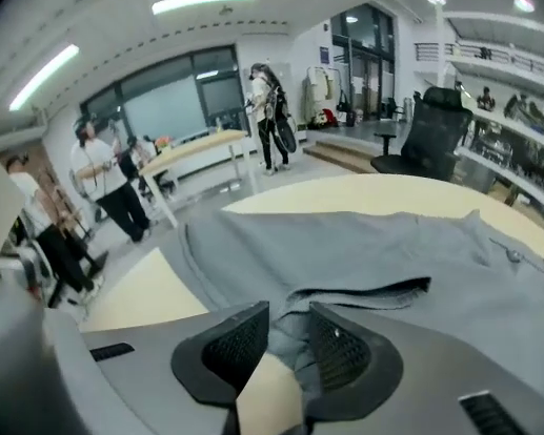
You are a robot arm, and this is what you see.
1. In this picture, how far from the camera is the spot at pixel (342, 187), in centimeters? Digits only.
30.2
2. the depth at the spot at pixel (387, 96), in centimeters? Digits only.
429.5
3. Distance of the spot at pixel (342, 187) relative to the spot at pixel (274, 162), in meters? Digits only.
2.197
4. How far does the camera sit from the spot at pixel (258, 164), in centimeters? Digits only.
292.5
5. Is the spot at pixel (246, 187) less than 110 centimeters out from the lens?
nope
